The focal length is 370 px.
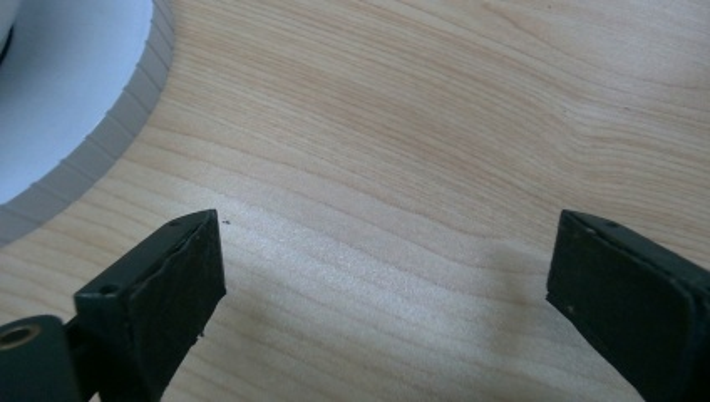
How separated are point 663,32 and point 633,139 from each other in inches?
2.20

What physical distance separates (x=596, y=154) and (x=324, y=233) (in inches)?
3.89

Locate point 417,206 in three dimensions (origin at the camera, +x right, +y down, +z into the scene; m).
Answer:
(0.021, 0.002, 0.120)

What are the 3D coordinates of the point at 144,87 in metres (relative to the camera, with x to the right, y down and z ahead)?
(-0.075, -0.040, 0.129)

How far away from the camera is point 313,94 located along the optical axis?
0.447ft

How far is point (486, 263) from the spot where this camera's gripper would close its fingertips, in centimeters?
3.5

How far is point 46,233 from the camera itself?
0.382ft

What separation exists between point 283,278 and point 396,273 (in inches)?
1.35

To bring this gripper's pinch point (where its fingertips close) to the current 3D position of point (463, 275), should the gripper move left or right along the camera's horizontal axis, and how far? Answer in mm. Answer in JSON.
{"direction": "right", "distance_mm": 24}

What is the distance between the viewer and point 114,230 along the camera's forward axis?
0.117 meters

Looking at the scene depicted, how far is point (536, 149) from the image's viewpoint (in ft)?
0.417

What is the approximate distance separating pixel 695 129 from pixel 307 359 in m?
0.155

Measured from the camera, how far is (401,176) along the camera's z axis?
124mm

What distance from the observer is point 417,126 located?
131mm

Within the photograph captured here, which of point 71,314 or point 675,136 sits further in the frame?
point 675,136

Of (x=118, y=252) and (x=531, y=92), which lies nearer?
(x=118, y=252)

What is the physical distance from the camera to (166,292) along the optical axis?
0.213ft

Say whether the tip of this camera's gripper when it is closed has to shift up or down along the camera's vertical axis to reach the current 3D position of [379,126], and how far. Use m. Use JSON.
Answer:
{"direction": "up", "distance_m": 0.033}

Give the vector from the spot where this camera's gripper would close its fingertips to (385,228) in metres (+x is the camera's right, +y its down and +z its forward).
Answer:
(0.001, 0.002, 0.005)

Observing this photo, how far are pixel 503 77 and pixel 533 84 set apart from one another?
0.45 inches

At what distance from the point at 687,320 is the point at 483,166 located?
0.247 ft

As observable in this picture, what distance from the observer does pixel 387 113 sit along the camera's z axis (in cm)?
13.3

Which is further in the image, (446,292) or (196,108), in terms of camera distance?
(196,108)

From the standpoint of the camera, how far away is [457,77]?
0.139 m

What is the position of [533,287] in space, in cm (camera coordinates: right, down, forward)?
(5.4, 2.6, 11.0)
